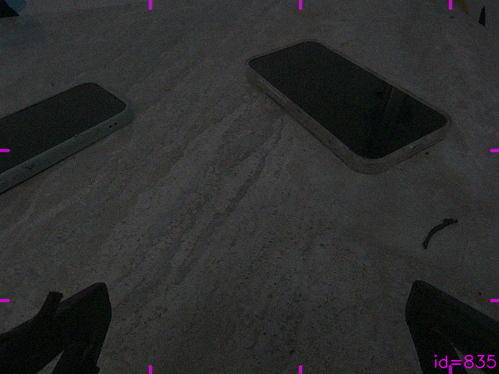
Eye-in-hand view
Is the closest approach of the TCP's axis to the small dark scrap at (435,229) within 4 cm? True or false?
False

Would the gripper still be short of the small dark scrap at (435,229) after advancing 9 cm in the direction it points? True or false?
False

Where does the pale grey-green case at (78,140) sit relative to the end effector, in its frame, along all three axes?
12.3 cm left, 1.1 cm up and 12.8 cm forward from the fingertips.

